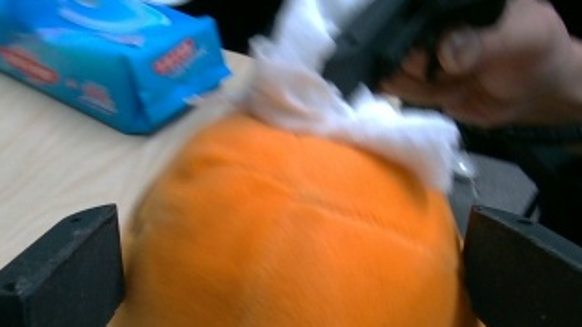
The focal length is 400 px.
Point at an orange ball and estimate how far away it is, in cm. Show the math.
Location: (294, 316)
Endpoints: (126, 266), (459, 266)
Span in the image = 459 - 126 = 333 px
Real span ≈ 7.5 cm
Depth = focal length × real span / span in the image = 400 × 7.5 / 333 = 9.0 cm
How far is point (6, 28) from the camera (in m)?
0.297
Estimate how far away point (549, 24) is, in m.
0.167
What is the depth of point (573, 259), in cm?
6.6
